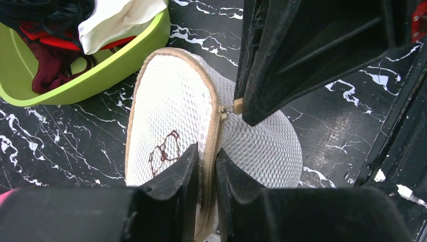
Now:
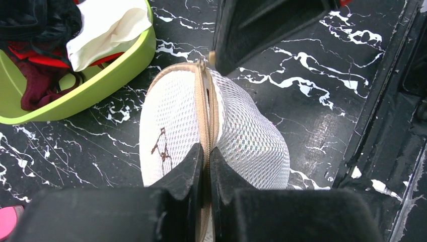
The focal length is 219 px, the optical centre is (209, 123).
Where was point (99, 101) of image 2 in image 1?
[110, 86]
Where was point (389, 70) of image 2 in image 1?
[425, 66]
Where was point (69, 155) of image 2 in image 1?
[79, 140]
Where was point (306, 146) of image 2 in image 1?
[326, 144]
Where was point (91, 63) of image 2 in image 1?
[103, 46]
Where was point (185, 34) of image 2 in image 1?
[201, 19]
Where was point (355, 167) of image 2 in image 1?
[379, 169]
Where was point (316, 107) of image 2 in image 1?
[340, 102]
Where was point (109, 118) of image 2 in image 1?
[119, 105]
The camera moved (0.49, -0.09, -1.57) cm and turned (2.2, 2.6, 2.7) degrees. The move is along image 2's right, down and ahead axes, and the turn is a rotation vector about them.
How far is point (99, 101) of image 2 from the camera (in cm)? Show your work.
Match in image 1: (110, 86)
Lens distortion: small
Corrected for the turn = (110, 86) rotated by (-2.2, -2.6, -2.7) degrees = (97, 99)
Disparity in x = 97 − 99 = -2 px, too small to triangulate
Estimated depth ≈ 35.1 cm
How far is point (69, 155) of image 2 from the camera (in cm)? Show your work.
Match in image 1: (79, 140)
Lens distortion: small
Corrected for the turn = (79, 140) rotated by (-2.2, -2.6, -2.7) degrees = (66, 156)
Disparity in x = 66 − 69 = -3 px, too small to triangulate
Estimated depth ≈ 35.2 cm
